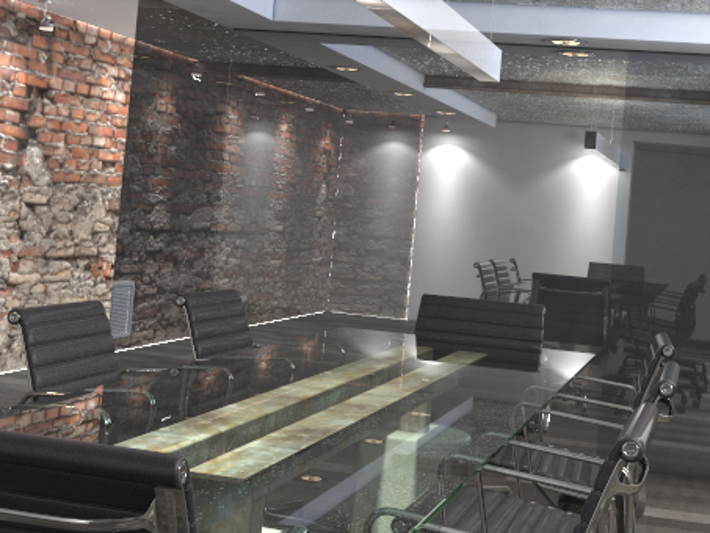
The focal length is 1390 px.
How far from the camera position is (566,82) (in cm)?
677

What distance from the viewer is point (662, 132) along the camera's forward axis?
6.64 metres

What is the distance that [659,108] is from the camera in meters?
6.64

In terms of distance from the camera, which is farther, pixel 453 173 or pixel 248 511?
pixel 453 173

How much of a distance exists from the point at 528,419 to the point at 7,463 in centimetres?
162

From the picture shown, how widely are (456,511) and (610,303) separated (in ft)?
11.9

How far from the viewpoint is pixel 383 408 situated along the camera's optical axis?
10.2 ft

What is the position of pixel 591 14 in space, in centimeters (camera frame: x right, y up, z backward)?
(109, 116, -633)

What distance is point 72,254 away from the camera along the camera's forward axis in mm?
6919

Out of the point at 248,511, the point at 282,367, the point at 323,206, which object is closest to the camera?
the point at 248,511

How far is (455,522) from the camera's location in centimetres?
317

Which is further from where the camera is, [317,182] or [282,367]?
[317,182]

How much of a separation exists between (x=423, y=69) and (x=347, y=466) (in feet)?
15.7

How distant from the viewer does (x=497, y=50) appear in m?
4.79

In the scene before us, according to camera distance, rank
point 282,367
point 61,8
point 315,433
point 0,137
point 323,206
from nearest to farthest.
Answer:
point 315,433 → point 282,367 → point 0,137 → point 61,8 → point 323,206

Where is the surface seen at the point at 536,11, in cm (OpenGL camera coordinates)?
(85, 119, -640)

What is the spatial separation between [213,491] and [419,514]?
31 centimetres

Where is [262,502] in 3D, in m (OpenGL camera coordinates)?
(-0.13, -0.34, -2.06)

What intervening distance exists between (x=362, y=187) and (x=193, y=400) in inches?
163

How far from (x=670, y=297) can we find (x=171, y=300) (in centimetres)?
256

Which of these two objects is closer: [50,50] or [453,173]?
[50,50]

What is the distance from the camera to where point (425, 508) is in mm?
2106

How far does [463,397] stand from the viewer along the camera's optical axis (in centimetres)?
340
